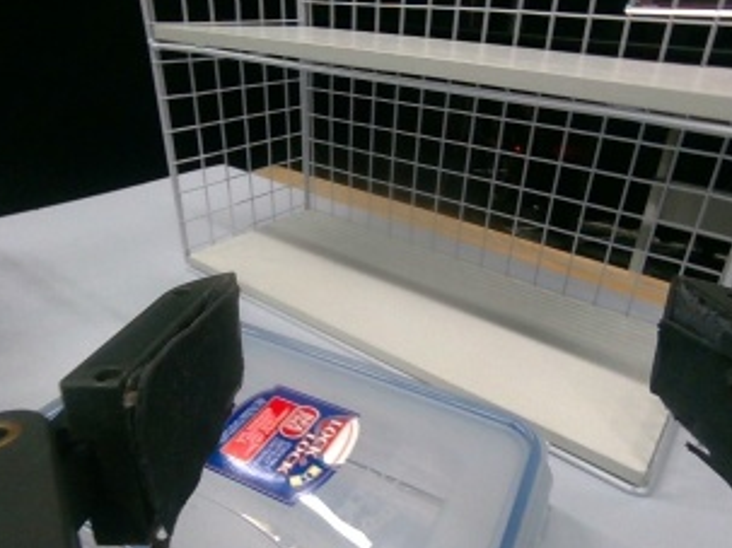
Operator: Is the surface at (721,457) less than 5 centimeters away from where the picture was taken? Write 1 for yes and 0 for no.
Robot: 0
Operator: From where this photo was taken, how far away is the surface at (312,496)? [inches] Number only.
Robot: 7.2
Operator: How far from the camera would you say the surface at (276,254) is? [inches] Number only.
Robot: 18.9
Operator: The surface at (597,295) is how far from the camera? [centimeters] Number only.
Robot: 44.6
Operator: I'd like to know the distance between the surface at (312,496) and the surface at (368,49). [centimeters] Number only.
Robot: 22.5
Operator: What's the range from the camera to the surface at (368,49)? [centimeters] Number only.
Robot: 28.6
